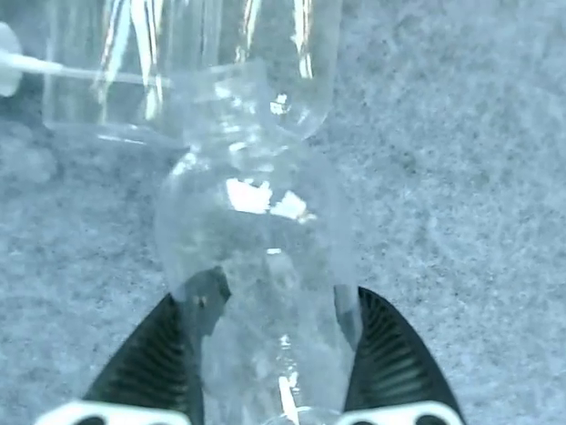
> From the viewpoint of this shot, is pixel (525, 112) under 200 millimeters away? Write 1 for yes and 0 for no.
1
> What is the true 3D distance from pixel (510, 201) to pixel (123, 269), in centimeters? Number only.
15.6
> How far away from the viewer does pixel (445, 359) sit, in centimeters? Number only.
17.2
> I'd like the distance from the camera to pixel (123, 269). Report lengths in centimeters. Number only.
16.2
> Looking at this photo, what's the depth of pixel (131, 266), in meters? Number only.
0.162
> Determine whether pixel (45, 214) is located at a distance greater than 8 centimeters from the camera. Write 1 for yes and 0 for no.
1
